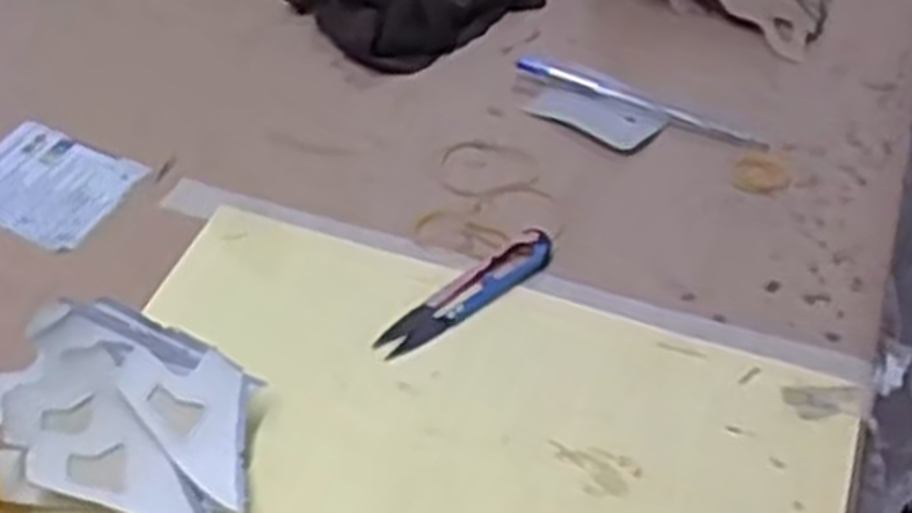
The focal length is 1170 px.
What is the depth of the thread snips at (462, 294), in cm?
55.4
